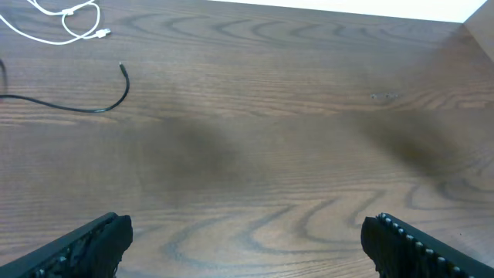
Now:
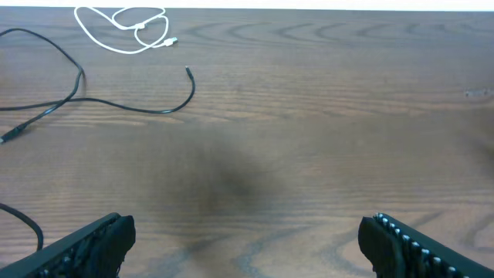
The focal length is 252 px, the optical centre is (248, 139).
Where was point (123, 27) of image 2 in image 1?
[48, 12]
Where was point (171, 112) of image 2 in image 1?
[104, 111]
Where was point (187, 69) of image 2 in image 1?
[120, 65]
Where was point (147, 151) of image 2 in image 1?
[80, 152]
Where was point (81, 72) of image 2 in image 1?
[1, 64]
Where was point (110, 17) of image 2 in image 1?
[33, 0]
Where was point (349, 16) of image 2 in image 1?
[285, 14]
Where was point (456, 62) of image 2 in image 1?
[370, 67]
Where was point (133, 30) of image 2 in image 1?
[61, 16]
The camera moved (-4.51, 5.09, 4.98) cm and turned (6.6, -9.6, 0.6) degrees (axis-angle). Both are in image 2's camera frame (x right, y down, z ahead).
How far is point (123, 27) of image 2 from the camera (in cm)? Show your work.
In image 1: (48, 12)
Lens distortion: small
Without the rotation = (48, 12) rotated by (-6.6, 9.6, -0.6) degrees = (115, 59)
Shift in y = 59 - 27 = 32 px
Pixels from centre = 59 - 139 = -80 px
Depth = (focal length * move down - pixels from centre * move ahead) / shift = (252 * 5.09 - (-80) * 4.98) / 32 = (1282.68 - (-398.4)) / 32 = 1681.08 / 32 = 52.5 cm
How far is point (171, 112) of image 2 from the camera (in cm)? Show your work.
In image 1: (104, 111)
Lens distortion: small
Without the rotation = (104, 111) rotated by (-6.6, 9.6, -0.6) degrees = (156, 142)
Shift in y = 142 - 112 = 30 px
Pixels from centre = 142 - 139 = 3 px
Depth = (focal length * move down - pixels from centre * move ahead) / shift = (252 * 5.09 - 3 * 4.98) / 30 = (1282.68 - 14.94) / 30 = 1267.74 / 30 = 42.3 cm
